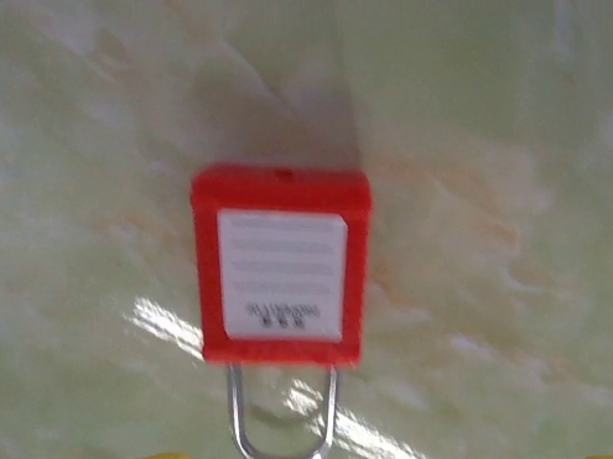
Prompt: You're looking through the wrist camera. How would you move to aim straight at the white label at (281,265)?
Response: Left 0.024 m; up 0.025 m.

Prompt: How far past the fingertips, in the pointing direction, is the white label at (281,265)?
Response: 0.030 m.

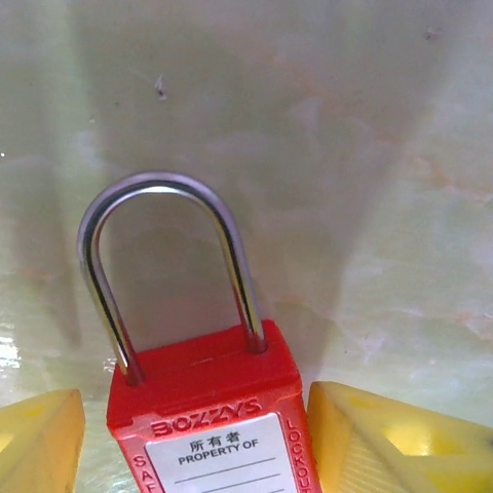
Prompt: You're looking through the wrist camera. How would you move to aim straight at the padlock at (212,395)?
Response: Right 0.003 m; up 0.014 m.

